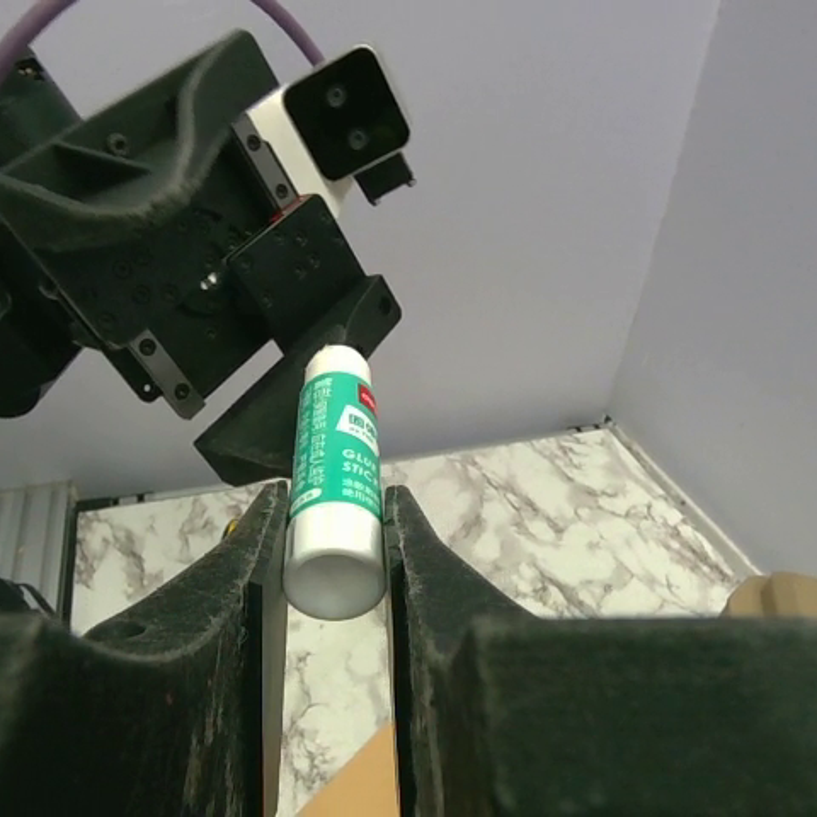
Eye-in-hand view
What gripper opening do I need for the glue stick?
1.7 cm
